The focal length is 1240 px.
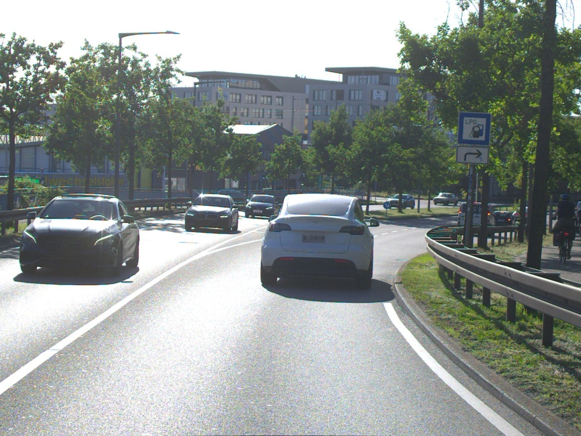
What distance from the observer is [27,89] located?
38.4 meters

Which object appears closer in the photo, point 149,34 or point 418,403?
point 418,403

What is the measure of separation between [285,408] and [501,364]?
2.80 meters

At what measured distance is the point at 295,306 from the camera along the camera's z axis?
17.7 m

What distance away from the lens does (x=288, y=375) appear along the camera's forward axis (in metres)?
10.8

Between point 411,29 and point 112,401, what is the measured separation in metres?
19.2

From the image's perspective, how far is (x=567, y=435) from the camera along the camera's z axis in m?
7.96

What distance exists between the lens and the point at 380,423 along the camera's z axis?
8.61 metres

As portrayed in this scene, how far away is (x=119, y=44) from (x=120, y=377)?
185ft

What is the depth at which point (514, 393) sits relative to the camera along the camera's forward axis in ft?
31.5

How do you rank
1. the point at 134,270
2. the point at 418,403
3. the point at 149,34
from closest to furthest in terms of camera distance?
the point at 418,403, the point at 134,270, the point at 149,34

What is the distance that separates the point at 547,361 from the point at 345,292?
9618mm

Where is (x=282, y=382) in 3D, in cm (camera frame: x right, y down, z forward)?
(-7, 137, 1043)

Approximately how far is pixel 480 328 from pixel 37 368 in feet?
17.7

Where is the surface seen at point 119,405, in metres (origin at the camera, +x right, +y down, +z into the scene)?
(-1.23, 1.34, 8.95)

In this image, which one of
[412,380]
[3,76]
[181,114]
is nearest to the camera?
[412,380]

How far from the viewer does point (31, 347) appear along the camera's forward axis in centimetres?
1239

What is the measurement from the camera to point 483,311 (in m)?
16.0

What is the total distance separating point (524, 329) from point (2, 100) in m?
26.6

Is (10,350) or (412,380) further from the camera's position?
(10,350)

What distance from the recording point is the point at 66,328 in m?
14.2

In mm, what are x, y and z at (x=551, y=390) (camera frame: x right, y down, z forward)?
(2034, 1329, 9713)

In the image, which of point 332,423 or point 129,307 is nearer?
point 332,423
